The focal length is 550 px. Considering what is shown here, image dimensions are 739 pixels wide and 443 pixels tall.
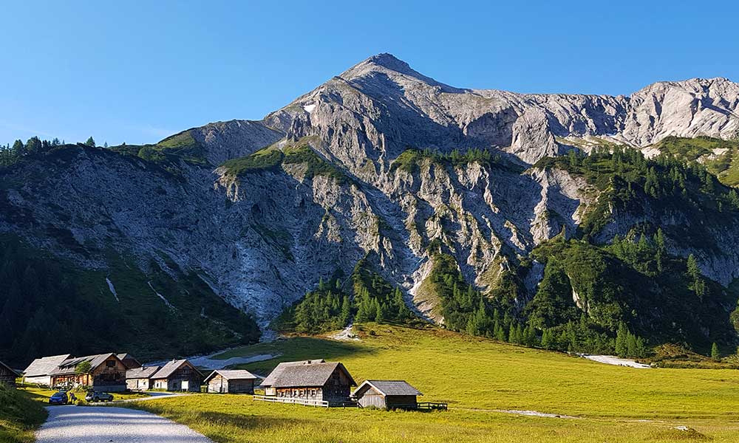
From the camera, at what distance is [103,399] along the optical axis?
79.4 m

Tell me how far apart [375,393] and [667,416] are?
1492 inches

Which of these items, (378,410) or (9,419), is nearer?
(9,419)

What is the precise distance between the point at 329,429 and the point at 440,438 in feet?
29.6

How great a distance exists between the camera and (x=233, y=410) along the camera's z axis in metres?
64.4

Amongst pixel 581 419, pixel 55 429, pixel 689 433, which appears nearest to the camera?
pixel 55 429

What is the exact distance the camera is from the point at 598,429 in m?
54.0

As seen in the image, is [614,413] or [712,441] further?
[614,413]

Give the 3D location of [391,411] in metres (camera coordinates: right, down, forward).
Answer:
(2.82, 24.57, 70.56)

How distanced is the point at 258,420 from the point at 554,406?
46325mm

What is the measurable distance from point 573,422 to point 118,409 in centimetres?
5042

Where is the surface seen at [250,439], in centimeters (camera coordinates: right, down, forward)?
(-769, 1406, 3519)

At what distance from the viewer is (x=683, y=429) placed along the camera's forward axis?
172 ft

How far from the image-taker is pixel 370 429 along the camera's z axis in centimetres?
4656

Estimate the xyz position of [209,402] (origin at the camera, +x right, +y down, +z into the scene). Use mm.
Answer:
(-22307, 25192, 76188)

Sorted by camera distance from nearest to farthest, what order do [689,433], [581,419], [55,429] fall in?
1. [55,429]
2. [689,433]
3. [581,419]

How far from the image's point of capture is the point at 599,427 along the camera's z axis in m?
55.4

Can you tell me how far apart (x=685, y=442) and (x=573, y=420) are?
18.6 m

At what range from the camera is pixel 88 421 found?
149 feet

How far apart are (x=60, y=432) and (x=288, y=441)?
663 inches

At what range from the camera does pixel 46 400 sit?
74.4 m

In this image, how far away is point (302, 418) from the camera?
5734 centimetres

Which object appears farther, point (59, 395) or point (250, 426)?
point (59, 395)
